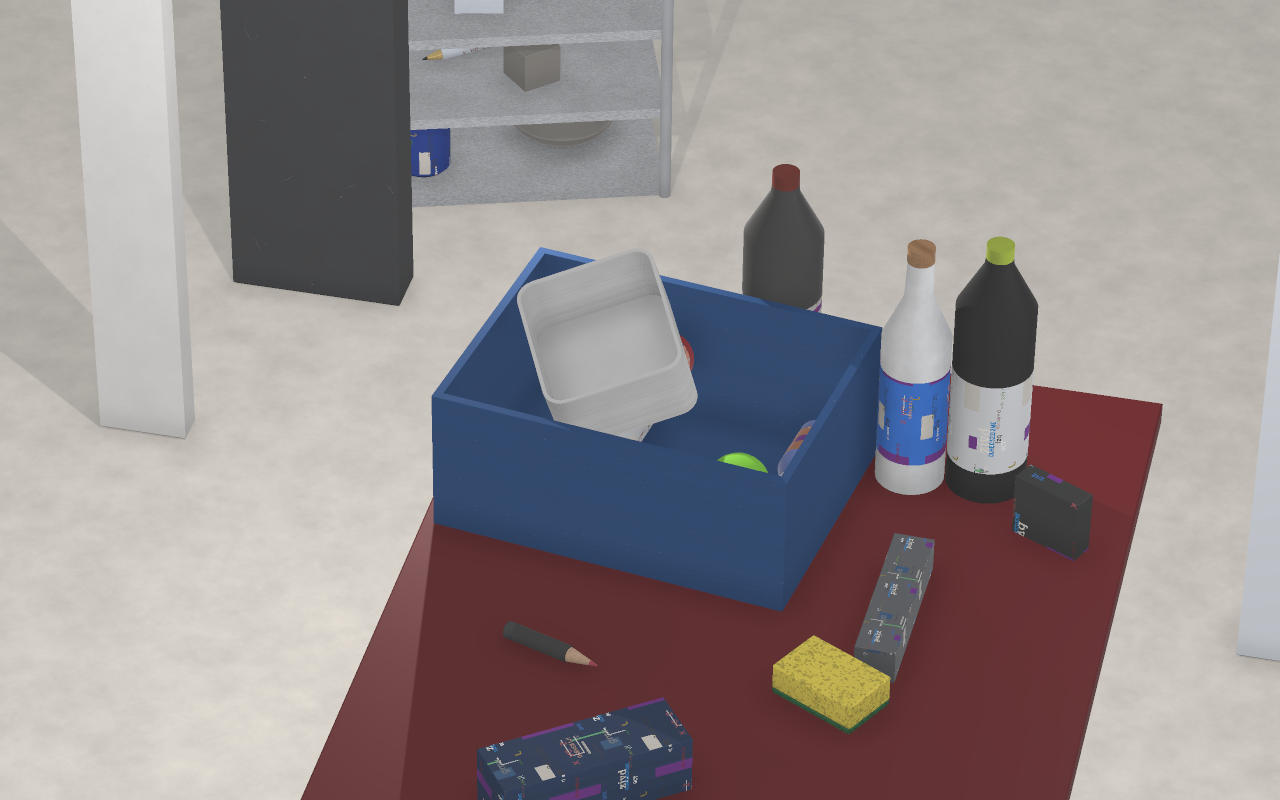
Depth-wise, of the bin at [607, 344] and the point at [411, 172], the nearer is the bin at [607, 344].
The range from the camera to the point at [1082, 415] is 5.37 metres.
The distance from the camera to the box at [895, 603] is 5.03 metres.
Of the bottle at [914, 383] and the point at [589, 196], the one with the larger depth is the point at [589, 196].
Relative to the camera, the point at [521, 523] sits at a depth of 5.15 metres.
